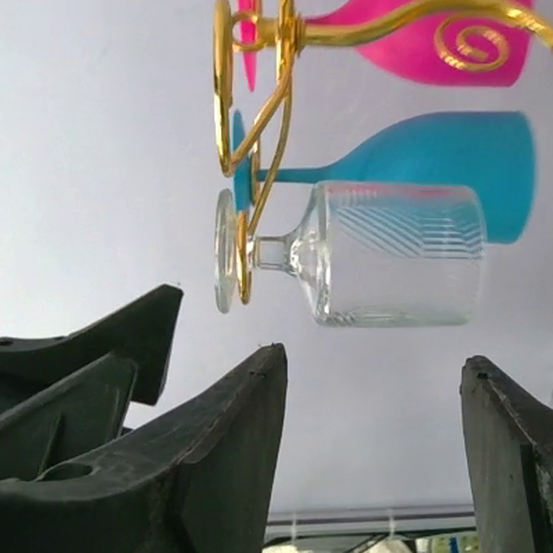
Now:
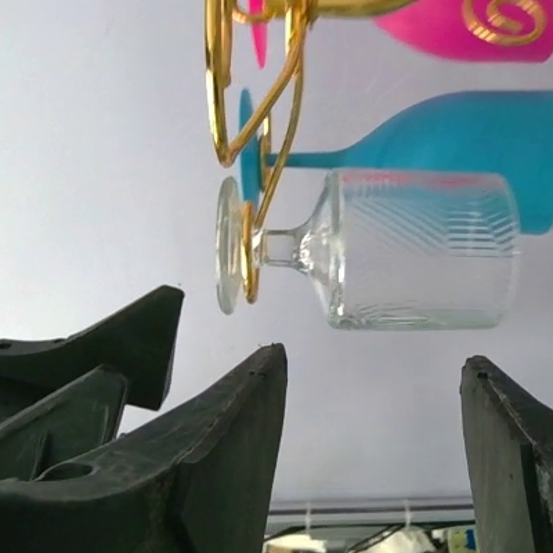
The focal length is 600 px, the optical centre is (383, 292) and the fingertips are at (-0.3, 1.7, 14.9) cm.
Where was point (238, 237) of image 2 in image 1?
[234, 243]
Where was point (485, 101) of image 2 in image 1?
[457, 121]
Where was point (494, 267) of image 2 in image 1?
[464, 268]
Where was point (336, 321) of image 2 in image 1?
[323, 318]
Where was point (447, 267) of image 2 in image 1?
[423, 268]
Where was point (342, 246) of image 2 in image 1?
[328, 251]
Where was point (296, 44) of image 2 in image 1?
[286, 70]
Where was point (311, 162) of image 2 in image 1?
[298, 177]
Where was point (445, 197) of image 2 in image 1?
[421, 205]
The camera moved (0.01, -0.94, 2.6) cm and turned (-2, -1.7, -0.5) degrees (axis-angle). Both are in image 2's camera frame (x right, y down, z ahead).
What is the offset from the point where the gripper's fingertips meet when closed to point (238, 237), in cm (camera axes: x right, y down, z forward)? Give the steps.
Same point in image 1: (234, 243)
Lens distortion: small
Corrected for the turn = (234, 243) rotated by (2, 1.7, 0.5) degrees = (253, 221)
Parallax in y = 221 - 237 = -16 px
Pixels from centre = 221 - 292 = -71 px
Depth = (focal length · move down - pixels from centre · move ahead) / parallax = (600 · (-0.94) - (-71) · 2.6) / (-16) = (-564 - (-184.6)) / (-16) = -379.4 / (-16) = 23.7 cm
Right of the camera = (x - centre x) · depth / focal length = (238 - 383) · 23.7 / 600 = -5.7 cm
Down from the camera = (y - centre y) · depth / focal length = (237 - 292) · 23.7 / 600 = -2.2 cm
From the fingertips = (right, down, depth) - fingertips = (-5.7, -2.2, 23.7) - (-0.3, 1.7, 14.9) = (-5.4, -3.9, 8.8) cm
Is that point where the fingertips would close? no
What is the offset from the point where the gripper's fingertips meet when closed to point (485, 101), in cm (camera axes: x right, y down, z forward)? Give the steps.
Same point in image 1: (457, 121)
Lens distortion: small
Corrected for the turn = (457, 121) rotated by (2, 1.7, 0.5) degrees = (478, 98)
Parallax in x = 478 - 485 = -7 px, too small to triangulate
Depth by eye ≈ 31.0 cm
Right of the camera = (x - centre x) · depth / focal length = (485 - 383) · 31.0 / 600 = 5.3 cm
Down from the camera = (y - centre y) · depth / focal length = (101 - 292) · 31.0 / 600 = -9.9 cm
From the fingertips = (right, down, depth) - fingertips = (5.3, -9.9, 31.0) - (-0.3, 1.7, 14.9) = (5.6, -11.6, 16.1) cm
Is that point where the fingertips would close? no
